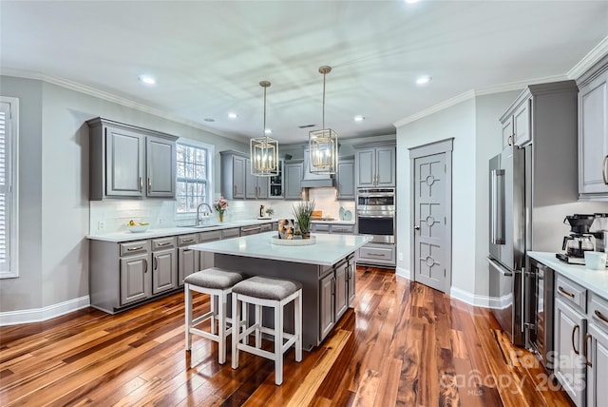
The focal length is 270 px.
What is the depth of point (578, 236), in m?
2.004
